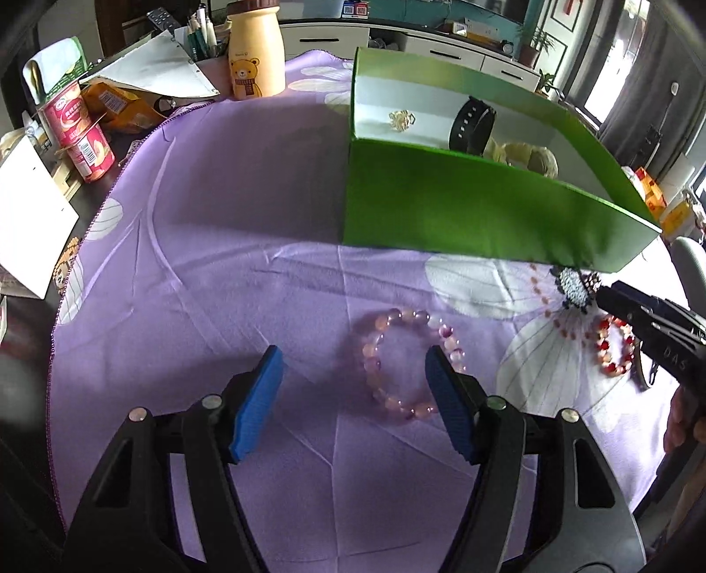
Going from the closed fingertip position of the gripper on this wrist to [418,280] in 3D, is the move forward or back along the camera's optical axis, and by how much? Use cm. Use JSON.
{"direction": "forward", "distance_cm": 2.2}

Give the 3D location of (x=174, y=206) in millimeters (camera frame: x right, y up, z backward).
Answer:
(-135, 55, -168)

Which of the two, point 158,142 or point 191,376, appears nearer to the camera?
point 191,376

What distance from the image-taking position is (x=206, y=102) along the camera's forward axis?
259 mm

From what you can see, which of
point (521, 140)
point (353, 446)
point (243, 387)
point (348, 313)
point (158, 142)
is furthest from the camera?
point (521, 140)

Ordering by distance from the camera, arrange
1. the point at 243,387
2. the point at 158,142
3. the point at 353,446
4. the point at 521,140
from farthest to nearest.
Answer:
the point at 521,140 > the point at 158,142 > the point at 353,446 > the point at 243,387

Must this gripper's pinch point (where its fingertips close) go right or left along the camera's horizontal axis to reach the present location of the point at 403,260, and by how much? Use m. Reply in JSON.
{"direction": "right", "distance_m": 0.030}

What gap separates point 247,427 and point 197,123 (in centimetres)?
30.7

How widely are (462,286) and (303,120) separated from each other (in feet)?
0.70

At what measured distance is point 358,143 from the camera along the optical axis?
9.9cm

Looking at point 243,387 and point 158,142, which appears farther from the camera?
point 158,142

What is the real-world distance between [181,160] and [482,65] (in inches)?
83.45

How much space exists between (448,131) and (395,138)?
0.237 feet

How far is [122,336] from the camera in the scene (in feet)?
0.39

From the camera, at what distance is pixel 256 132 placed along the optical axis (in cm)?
22.1

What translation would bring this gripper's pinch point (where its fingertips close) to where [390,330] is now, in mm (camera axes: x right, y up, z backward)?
(20, 8, -7)

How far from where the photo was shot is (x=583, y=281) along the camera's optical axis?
0.549ft

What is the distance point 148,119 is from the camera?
0.22 meters

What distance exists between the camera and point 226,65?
22.5 cm

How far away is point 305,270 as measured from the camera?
0.15 m

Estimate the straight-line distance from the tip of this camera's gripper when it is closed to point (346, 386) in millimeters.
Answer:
19

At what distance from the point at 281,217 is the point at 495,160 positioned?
0.20 meters

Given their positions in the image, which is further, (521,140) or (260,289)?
(521,140)

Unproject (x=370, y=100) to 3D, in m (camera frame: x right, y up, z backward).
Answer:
(0.020, 0.198, -0.253)

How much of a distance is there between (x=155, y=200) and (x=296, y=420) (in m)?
0.20

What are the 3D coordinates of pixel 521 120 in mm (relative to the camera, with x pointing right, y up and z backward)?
(209, 197, -245)

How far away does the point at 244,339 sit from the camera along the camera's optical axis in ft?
0.42
